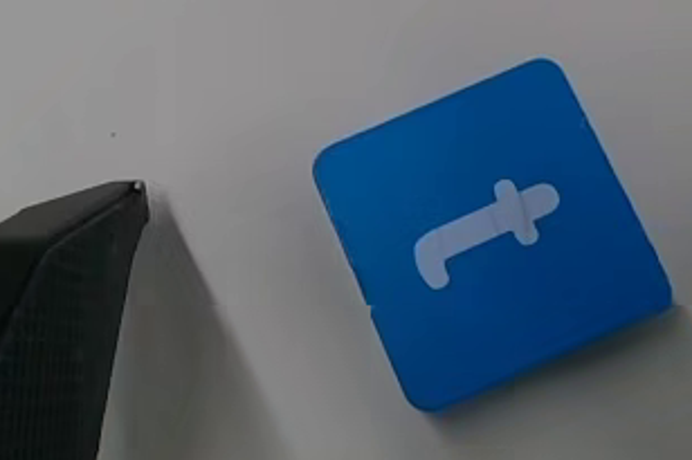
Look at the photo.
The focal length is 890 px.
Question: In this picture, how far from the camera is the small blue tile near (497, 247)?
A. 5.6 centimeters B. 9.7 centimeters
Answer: B.

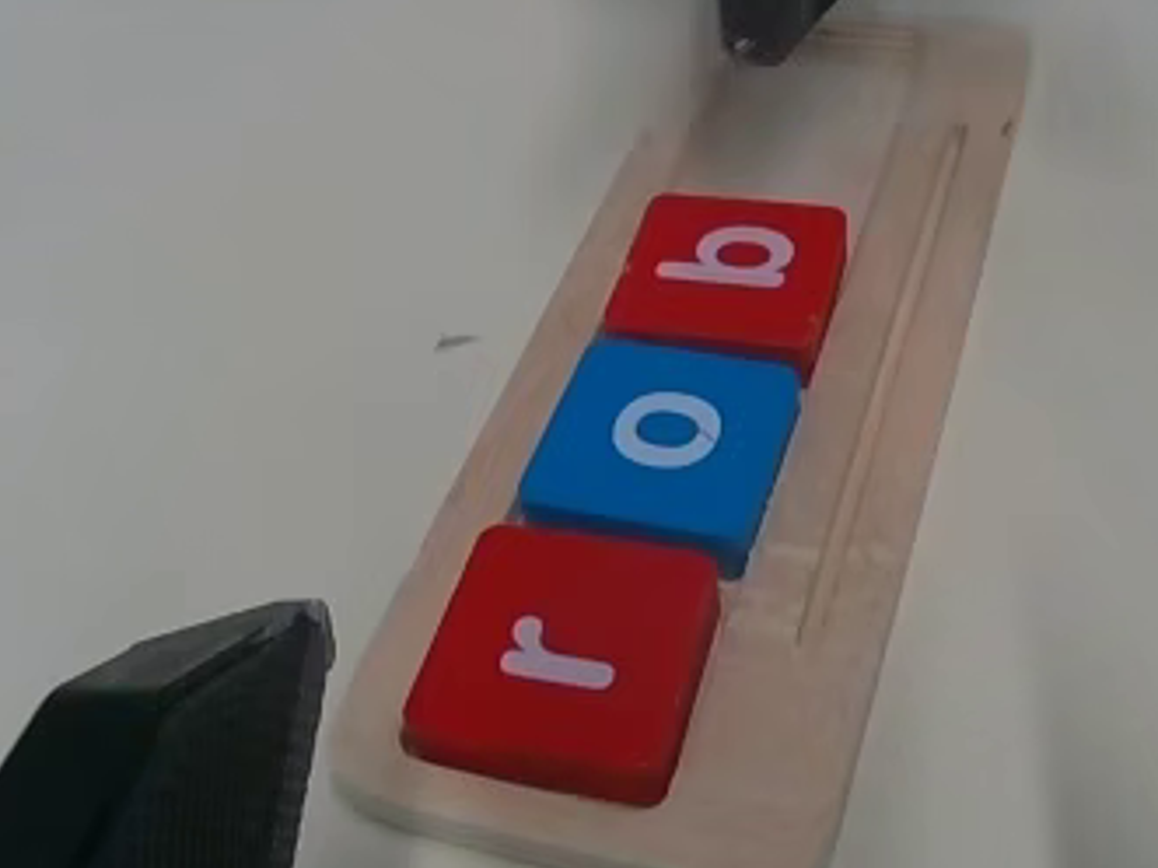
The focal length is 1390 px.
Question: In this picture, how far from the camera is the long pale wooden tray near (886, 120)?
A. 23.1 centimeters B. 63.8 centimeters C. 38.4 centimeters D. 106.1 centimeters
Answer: A.

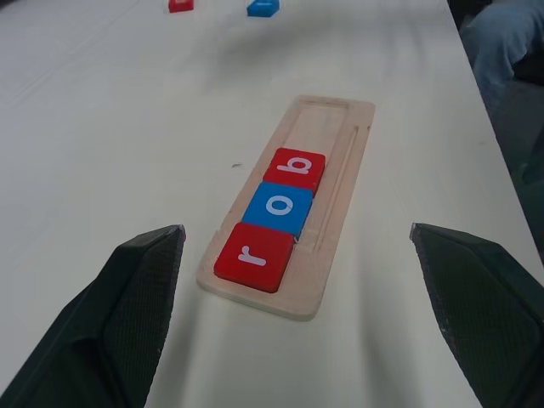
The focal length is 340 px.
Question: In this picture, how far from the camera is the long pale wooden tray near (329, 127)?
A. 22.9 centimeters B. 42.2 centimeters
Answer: A.

